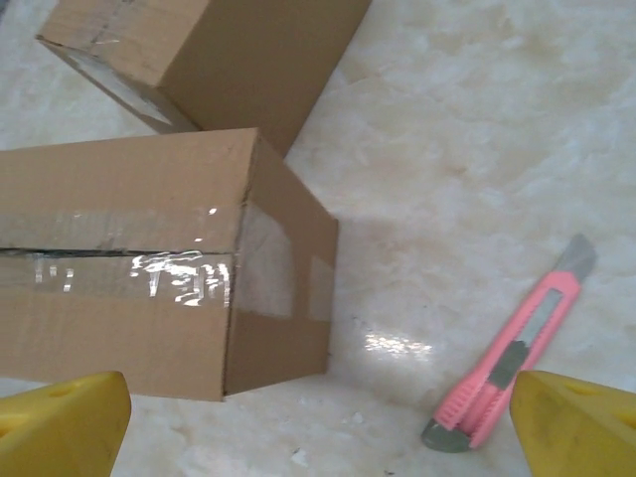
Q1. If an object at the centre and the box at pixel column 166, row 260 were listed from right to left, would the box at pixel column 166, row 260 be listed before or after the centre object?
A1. after

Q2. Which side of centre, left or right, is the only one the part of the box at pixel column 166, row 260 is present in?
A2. left

